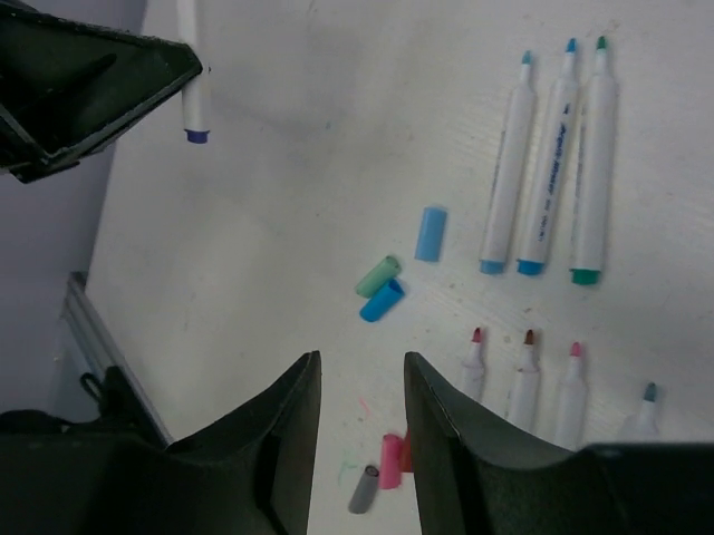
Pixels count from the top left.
Tell me the distance from the camera to the point at column 295, row 276. Tell me briefly. Around 0.331 m.
I want the one farther from the camera, the point at column 169, row 331 or the point at column 589, row 76. Tell me briefly. The point at column 169, row 331.
How much farther from the camera is the point at column 475, row 262 than the point at column 598, row 110? Tell me briefly. Approximately 0.040 m.
From the camera's viewpoint, is the point at column 682, row 258 closer in than the point at column 526, row 155? Write 1 for yes and 0 for no. 1
